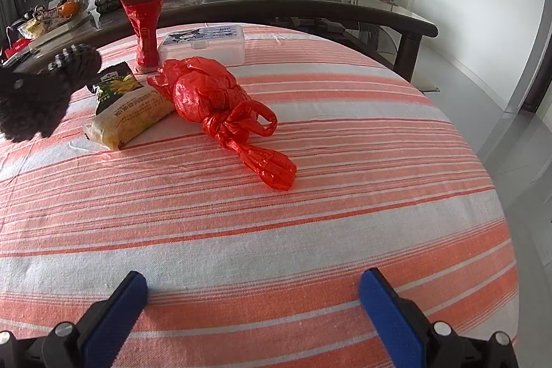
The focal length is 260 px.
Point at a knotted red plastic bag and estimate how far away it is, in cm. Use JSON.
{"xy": [211, 93], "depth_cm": 13.6}
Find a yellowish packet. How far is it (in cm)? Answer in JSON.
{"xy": [132, 118], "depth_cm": 15.9}
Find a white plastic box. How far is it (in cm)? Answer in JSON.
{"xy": [207, 41], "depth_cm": 21.6}
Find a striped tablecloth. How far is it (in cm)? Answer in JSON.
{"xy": [252, 221], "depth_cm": 13.1}
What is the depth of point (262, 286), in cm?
11.1
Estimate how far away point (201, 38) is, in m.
0.218
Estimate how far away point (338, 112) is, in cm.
18.6
